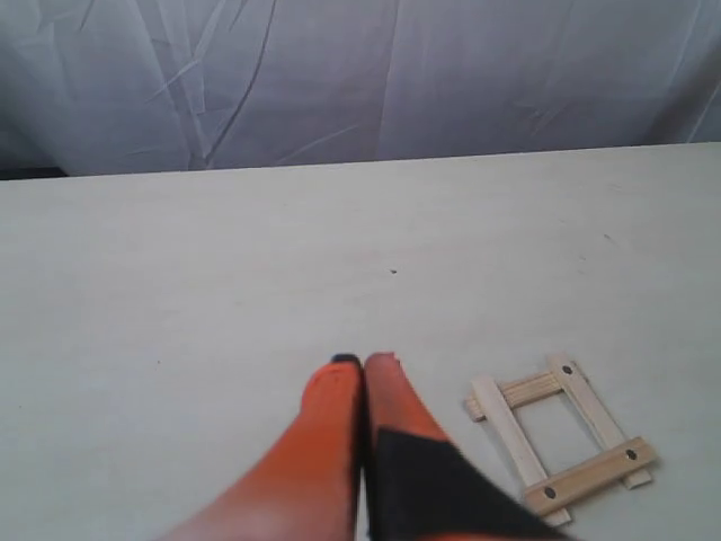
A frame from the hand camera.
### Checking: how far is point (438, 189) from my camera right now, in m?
0.653 metres or so.

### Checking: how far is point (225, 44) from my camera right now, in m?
0.669 metres or so.

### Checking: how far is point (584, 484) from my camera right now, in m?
0.371 metres or so.

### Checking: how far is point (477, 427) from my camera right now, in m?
0.410 metres or so.

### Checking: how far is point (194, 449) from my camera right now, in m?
0.372 metres or so.

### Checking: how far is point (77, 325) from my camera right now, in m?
0.437 metres or so.

